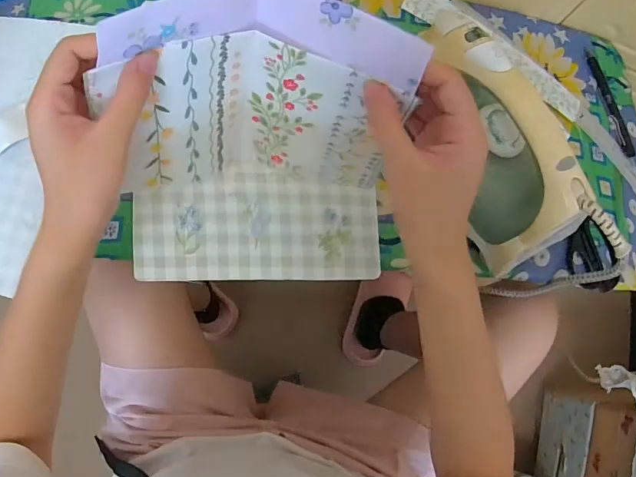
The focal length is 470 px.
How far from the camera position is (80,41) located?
211mm

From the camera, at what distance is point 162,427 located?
456 millimetres

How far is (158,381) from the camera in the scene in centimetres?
44.9

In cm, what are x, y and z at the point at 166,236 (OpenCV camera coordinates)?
(-12.2, -0.4, 37.1)

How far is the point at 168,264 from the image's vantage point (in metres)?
0.37

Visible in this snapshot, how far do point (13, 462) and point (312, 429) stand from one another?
329mm

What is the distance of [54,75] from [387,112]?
0.18m

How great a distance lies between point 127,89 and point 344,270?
0.761ft

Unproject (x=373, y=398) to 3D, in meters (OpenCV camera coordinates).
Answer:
(0.076, 0.200, 0.580)

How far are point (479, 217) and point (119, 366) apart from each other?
0.38 metres

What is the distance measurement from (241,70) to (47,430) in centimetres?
28.4

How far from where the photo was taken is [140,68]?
0.750 feet

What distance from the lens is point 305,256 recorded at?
0.39 m

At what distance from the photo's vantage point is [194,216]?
379 mm

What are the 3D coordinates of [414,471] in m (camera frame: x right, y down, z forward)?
(0.119, 0.256, 0.484)

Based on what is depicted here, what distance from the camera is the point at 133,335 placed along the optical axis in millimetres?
441

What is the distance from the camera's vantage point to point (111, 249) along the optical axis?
361 millimetres
